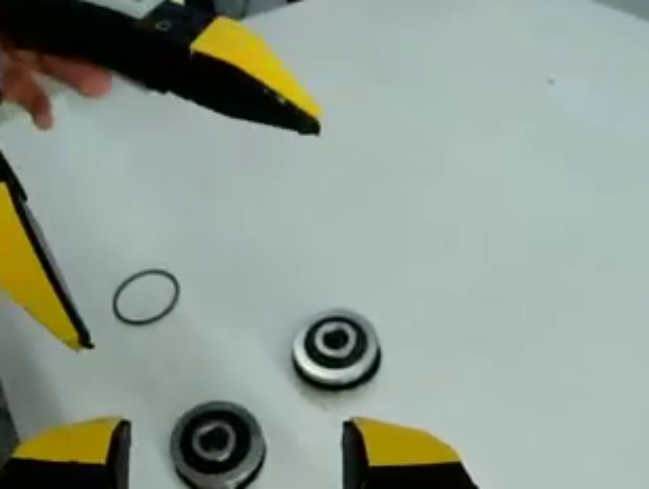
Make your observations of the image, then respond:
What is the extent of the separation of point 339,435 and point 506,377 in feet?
0.299

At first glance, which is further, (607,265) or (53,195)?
(53,195)

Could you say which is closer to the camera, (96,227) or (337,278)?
(337,278)

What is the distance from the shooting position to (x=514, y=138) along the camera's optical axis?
0.370 metres

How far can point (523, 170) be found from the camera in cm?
33.8

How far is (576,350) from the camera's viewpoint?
221 mm

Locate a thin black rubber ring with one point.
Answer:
(149,295)

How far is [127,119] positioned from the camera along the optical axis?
43.4cm

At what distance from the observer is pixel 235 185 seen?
337mm

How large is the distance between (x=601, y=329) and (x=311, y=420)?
0.176 m

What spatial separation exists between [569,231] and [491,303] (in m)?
0.096

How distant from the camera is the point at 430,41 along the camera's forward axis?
1.797 ft

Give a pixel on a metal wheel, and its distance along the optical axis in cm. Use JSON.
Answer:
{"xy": [220, 445], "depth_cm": 17.5}

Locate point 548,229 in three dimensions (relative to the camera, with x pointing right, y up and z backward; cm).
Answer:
(16.0, 0.7, -28.9)

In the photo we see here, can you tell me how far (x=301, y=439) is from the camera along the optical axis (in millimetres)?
197

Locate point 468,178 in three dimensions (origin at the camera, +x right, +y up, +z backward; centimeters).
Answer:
(11.2, 4.8, -33.1)

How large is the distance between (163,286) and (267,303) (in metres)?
0.068

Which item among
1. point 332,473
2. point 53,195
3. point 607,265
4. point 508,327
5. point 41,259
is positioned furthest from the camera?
point 53,195

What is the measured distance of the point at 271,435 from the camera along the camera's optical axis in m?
0.198
